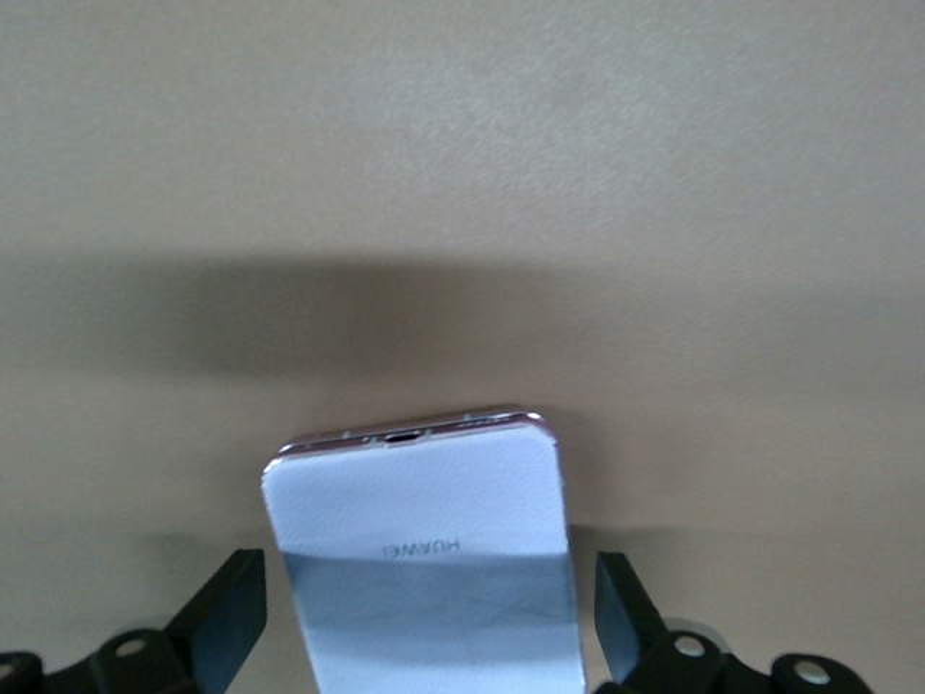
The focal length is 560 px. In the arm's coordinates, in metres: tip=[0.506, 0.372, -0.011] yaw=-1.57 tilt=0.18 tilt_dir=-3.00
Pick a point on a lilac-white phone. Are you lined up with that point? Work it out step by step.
Lilac-white phone: at (427, 566)
Going straight down, the gripper lands at: (431, 565)
Offset right in the picture ≈ 0.000 m
Offset up in the picture ≈ 0.015 m
Picture right, in the arm's axes = (cos(yaw), sin(yaw)) = (cos(-1.57), sin(-1.57)) = (0.001, -1.000)
Picture up, in the arm's axes = (-sin(yaw), cos(yaw)) = (1.000, 0.001)
Move = offset right × picture right + offset up × picture up = 0.000 × (0.001, -1.000) + 0.015 × (1.000, 0.001) = (0.015, 0.000) m
Target = tip + move = (0.506, 0.372) + (0.015, 0.000) = (0.521, 0.372) m
Distance to move = √(0.015² + 0.000²) = 0.015 m
Lined up (within 0.02 m)? 0.015 < 0.02, so yes
